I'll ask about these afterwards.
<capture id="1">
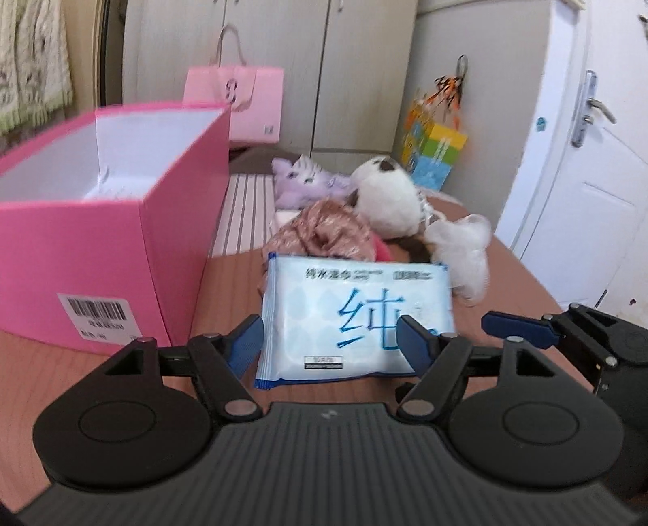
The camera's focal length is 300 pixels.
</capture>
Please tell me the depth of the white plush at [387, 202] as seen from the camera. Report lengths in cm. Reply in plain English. About 27.2 cm from the camera.
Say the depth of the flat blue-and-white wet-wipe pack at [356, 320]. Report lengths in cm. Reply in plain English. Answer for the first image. About 14.6 cm from the camera.
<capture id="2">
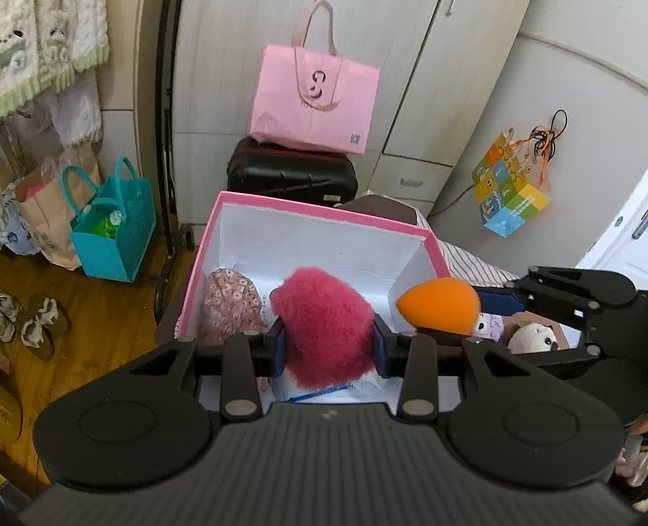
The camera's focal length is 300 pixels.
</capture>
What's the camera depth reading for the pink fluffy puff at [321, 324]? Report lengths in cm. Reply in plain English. Looks like 12.6 cm.
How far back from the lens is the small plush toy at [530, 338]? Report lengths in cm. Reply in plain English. Looks like 27.7 cm.
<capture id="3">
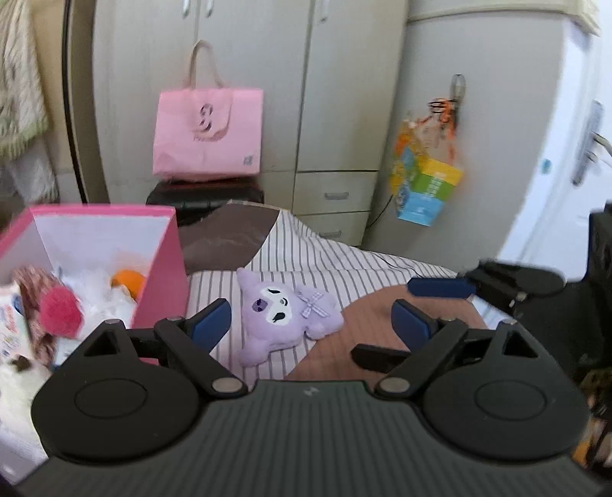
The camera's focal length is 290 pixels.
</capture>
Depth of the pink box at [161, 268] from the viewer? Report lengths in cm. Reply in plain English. The depth is 20.1 cm.
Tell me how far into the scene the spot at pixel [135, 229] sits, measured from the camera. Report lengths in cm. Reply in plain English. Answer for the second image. The depth is 75.1 cm.
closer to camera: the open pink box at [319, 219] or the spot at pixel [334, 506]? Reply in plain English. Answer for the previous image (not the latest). Pretty sure it's the spot at pixel [334, 506].
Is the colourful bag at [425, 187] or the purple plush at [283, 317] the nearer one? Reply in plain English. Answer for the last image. It's the purple plush.
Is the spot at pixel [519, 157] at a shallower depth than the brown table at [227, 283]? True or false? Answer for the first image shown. False.
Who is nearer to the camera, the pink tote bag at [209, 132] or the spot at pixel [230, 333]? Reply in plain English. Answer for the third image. The spot at pixel [230, 333] is closer to the camera.
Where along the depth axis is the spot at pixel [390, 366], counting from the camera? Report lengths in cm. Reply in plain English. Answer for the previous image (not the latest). I'd estimate 10.2 cm.
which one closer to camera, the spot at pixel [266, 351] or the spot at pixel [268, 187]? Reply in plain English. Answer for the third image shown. The nearer one is the spot at pixel [266, 351].
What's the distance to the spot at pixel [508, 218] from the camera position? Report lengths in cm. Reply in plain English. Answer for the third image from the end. Its depth is about 65.4 cm.
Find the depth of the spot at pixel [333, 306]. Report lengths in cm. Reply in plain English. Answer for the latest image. 28.1 cm or so.
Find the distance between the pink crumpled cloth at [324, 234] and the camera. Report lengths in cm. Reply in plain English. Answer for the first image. Approximately 18.5 cm.
